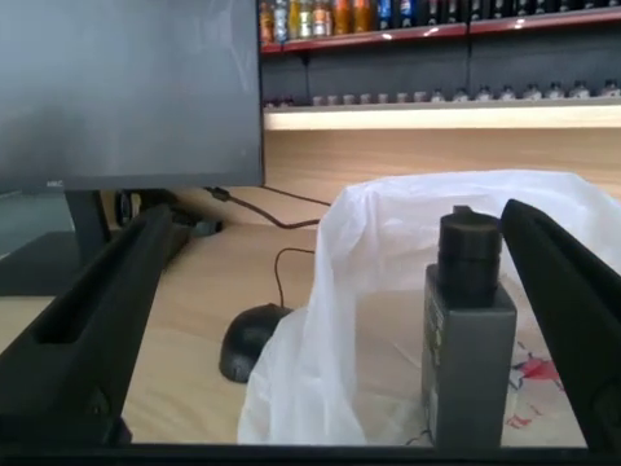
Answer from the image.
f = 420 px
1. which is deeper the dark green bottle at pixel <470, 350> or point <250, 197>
Point <250, 197>.
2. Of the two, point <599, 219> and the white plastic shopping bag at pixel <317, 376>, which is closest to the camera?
The white plastic shopping bag at pixel <317, 376>.
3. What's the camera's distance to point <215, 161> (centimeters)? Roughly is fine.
48 cm.
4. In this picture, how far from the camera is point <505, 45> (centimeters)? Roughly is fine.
156 cm.
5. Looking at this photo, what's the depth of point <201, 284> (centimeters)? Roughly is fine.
49 cm.
